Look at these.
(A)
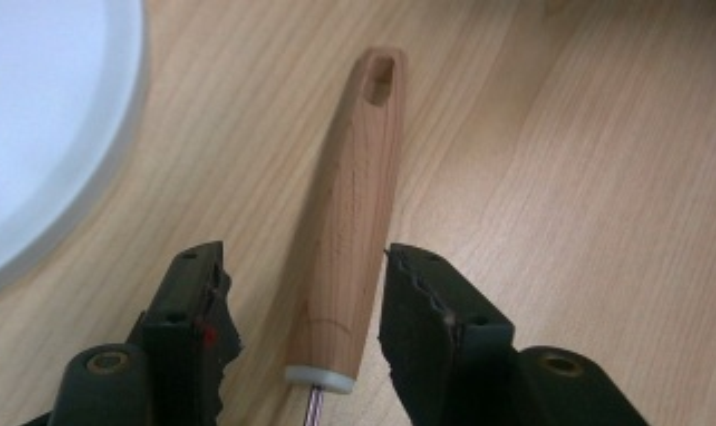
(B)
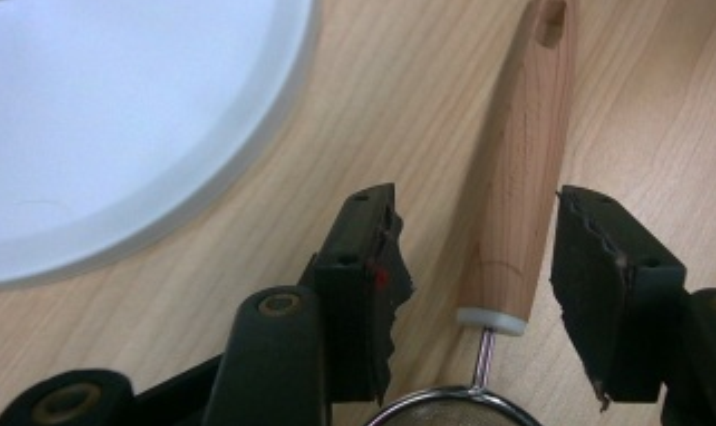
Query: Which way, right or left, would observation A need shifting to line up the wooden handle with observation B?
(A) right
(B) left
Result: (A) right
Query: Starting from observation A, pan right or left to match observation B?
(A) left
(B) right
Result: (A) left
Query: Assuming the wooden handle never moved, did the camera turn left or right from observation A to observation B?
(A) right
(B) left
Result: (B) left
